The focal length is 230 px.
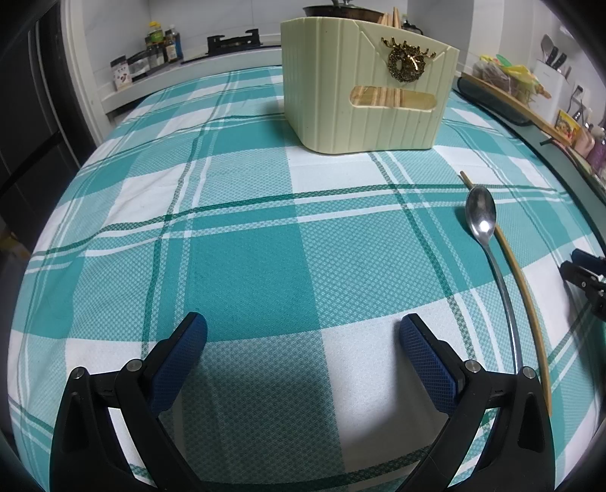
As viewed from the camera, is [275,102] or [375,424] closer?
[375,424]

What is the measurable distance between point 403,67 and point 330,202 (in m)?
0.132

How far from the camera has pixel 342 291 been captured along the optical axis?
0.120 m

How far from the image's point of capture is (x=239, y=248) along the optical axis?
138mm

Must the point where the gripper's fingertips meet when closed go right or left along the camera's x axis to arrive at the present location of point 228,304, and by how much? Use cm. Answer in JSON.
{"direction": "left", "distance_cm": 3.8}

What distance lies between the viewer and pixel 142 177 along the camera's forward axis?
0.191m

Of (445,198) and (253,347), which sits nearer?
(253,347)

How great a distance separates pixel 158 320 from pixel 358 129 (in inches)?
8.12

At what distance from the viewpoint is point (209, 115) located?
0.274 meters

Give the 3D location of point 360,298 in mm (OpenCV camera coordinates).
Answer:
(31, 25, 118)

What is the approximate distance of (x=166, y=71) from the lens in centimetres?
40.9

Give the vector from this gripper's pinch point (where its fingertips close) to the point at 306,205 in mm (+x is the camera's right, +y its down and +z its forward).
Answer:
(4, -66, 28)

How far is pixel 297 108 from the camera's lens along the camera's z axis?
0.192 metres

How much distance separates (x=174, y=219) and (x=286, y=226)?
85 mm

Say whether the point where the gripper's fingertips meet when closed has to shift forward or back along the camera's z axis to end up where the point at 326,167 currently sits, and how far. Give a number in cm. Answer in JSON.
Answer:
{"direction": "forward", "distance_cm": 5.5}

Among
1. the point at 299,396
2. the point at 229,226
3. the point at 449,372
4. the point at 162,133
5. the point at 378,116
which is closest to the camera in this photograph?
the point at 449,372

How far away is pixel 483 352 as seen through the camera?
0.092 meters

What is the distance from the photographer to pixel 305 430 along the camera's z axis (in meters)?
0.080

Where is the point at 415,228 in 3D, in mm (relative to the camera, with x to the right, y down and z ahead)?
(78, -15, 146)

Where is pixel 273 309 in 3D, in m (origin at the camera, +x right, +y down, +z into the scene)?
(-0.014, 0.030, 0.115)

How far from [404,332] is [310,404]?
0.056m

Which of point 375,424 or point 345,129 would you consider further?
point 345,129

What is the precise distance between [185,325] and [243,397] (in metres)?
0.042

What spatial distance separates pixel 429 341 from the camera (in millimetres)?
79

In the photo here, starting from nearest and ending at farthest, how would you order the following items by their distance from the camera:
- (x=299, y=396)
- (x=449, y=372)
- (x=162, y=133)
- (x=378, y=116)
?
(x=449, y=372)
(x=299, y=396)
(x=378, y=116)
(x=162, y=133)

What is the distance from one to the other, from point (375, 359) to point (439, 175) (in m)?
0.180

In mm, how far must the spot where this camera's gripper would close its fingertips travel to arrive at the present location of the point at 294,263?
28
